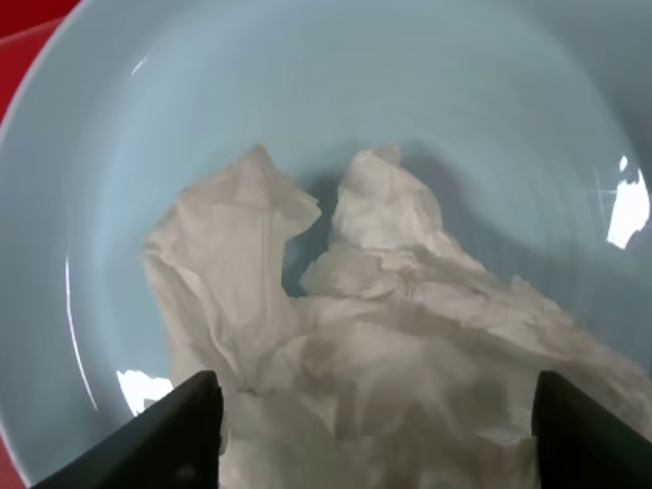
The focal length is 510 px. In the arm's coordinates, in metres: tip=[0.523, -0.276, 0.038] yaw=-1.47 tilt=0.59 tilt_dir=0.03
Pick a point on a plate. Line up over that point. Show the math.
Plate: pixel (487, 52)
Spot straight below the gripper: (377, 398)
Offset right in the picture ≈ 0.032 m
Offset up in the picture ≈ 0.087 m
Picture right, in the arm's axes = (cos(yaw), sin(yaw)) = (cos(-1.47), sin(-1.47)) = (0.101, -0.995)
Picture up, in the arm's axes = (-sin(yaw), cos(yaw)) = (0.995, 0.101)
Move = offset right · picture right + offset up · picture up = 0.032 · (0.101, -0.995) + 0.087 · (0.995, 0.101) = (0.090, -0.023) m
Target = tip + move = (0.523, -0.276) + (0.090, -0.023) = (0.613, -0.299) m
Distance to move = √(0.090² + (-0.023)²) = 0.093 m
Already lined up (within 0.02 m)? 0.093 ≥ 0.02, so no
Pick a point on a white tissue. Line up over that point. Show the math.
White tissue: pixel (379, 371)
Spot straight below the gripper: (377, 398)
Offset right in the picture ≈ 0.001 m
Offset up in the picture ≈ 0.006 m
Picture right, in the arm's axes = (cos(yaw), sin(yaw)) = (cos(-1.47), sin(-1.47)) = (0.101, -0.995)
Picture up, in the arm's axes = (-sin(yaw), cos(yaw)) = (0.995, 0.101)
Move = offset right · picture right + offset up · picture up = 0.001 · (0.101, -0.995) + 0.006 · (0.995, 0.101) = (0.006, 0.000) m
Target = tip + move = (0.523, -0.276) + (0.006, 0.000) = (0.529, -0.276) m
Distance to move = √(0.006² + 0.000²) = 0.006 m
Already lined up (within 0.02 m)? 0.006 < 0.02, so yes
